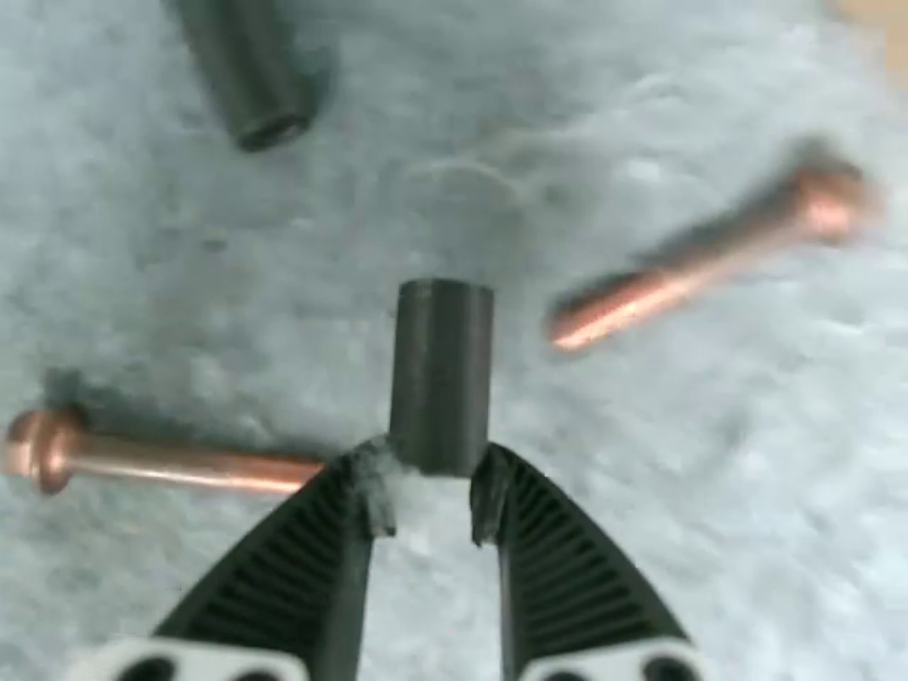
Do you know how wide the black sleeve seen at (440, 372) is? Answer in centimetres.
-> 1.7 cm.
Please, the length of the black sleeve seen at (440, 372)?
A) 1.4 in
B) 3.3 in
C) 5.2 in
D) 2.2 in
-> A) 1.4 in
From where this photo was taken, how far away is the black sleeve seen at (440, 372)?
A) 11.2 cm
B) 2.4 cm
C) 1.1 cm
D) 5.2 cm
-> A) 11.2 cm
